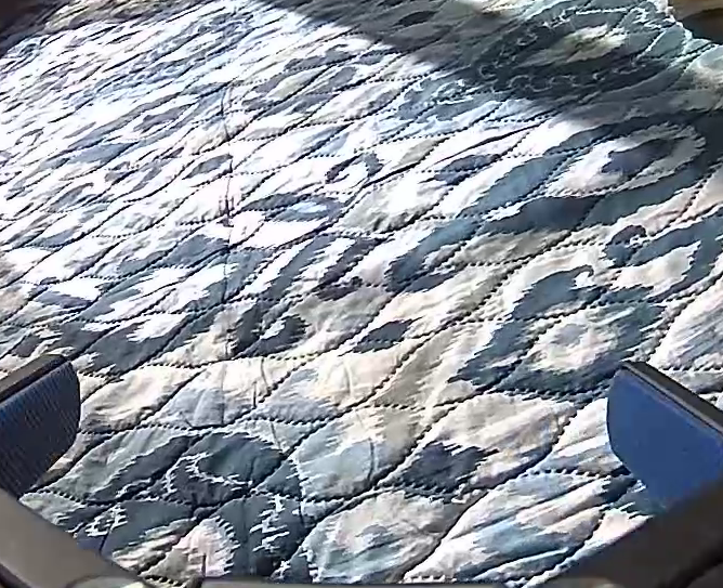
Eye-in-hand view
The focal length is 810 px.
estimated 3D distance, pixel x=254, y=100 to pixel x=553, y=315 - 35.8cm
camera range to pixel x=254, y=100 - 62.9cm
sensor-to-pixel x=53, y=230 distance - 58.6cm
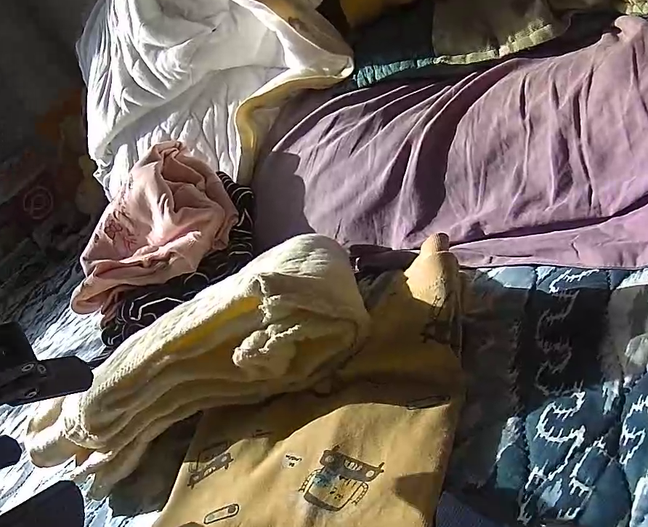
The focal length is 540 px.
estimated 3D distance, pixel x=131, y=130 to pixel x=6, y=345 - 55.1cm
camera range to pixel x=208, y=496 - 23.3cm
sensor-to-pixel x=6, y=345 distance - 17.0cm
